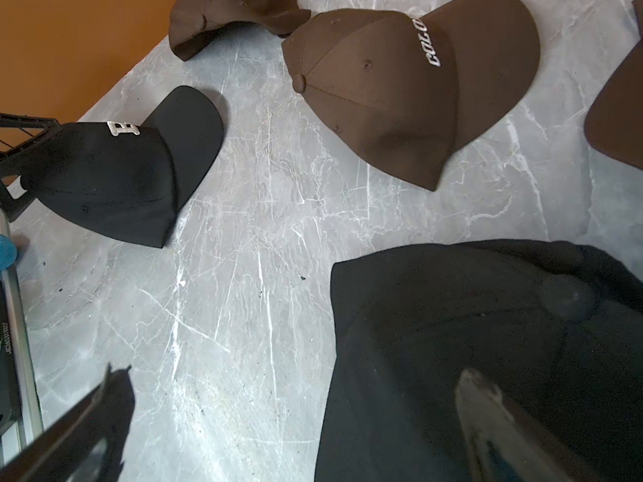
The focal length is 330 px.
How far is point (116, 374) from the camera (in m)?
0.090
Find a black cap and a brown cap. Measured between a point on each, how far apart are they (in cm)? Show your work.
Black cap: at (116, 175), depth ≈ 38.4 cm
Brown cap: at (409, 84), depth ≈ 27.0 cm
Difference in the image plane ≈ 30.8 cm
Depth difference = 38.4 - 27.0 = 11.4 cm
Straight-line distance = sqrt(difference in the image plane^2 + depth difference^2) = sqrt(30.8^2 + 11.4^2) = 32.8 cm
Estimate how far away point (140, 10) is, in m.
0.575
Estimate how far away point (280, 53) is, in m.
0.453
